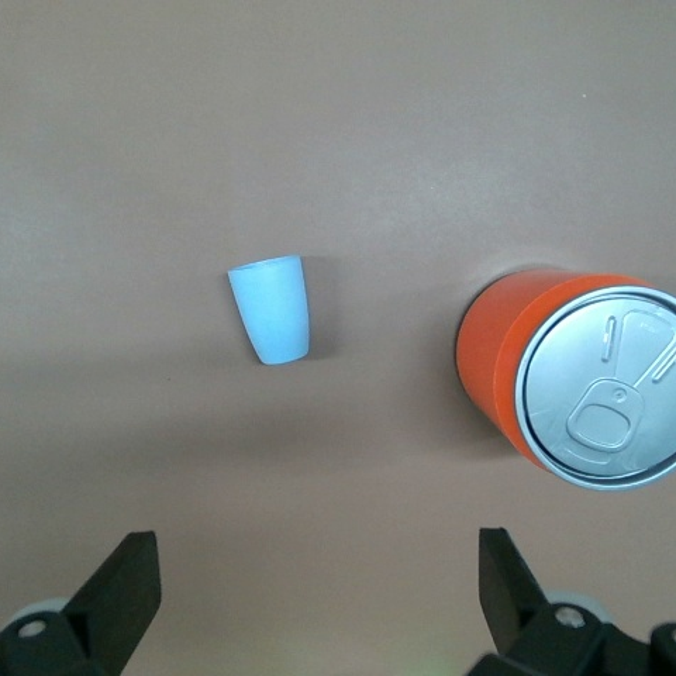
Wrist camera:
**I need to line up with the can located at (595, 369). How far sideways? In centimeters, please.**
Right 20.0 cm

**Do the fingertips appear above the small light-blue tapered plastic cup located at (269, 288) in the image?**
No

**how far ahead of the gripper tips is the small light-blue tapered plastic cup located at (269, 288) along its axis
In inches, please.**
16.2 in

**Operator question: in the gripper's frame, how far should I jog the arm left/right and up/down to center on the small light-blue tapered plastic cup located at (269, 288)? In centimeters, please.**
Left 7.4 cm; up 6.7 cm

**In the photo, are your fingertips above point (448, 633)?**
Yes

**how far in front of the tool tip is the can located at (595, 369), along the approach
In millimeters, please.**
261 mm

